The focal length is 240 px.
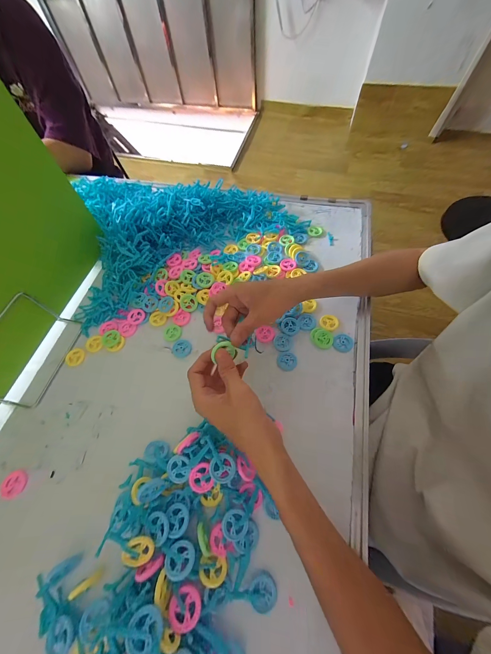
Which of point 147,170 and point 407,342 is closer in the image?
point 407,342

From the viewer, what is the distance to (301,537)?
0.701ft

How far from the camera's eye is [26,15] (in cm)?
53.9

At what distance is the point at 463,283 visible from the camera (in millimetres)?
293

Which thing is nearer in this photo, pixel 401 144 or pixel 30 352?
pixel 30 352

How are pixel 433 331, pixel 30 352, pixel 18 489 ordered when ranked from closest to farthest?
1. pixel 18 489
2. pixel 30 352
3. pixel 433 331

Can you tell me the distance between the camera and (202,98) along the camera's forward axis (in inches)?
65.16

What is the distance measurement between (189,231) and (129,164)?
144.0cm

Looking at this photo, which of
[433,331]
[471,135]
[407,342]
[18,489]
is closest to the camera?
[18,489]

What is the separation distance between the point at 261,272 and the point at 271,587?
0.42 m

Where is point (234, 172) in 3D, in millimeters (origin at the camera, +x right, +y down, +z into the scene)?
(-68, -917, 1409)

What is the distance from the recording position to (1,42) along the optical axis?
53.5 centimetres

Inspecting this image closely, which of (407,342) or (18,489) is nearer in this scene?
(18,489)

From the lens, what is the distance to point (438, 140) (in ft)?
4.66

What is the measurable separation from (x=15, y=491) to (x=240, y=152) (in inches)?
69.28

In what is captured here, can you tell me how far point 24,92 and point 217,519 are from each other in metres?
1.02

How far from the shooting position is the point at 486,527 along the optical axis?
0.23 metres

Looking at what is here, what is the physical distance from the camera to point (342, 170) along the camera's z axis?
1.36 m

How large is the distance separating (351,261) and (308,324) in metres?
0.17

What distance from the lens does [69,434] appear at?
1.100 feet

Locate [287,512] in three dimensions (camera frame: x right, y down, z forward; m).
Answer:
(0.038, 0.170, 0.217)

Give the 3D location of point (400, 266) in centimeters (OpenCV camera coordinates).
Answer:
(23.1, -9.1, 35.3)

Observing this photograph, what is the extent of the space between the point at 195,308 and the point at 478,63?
6.165 ft
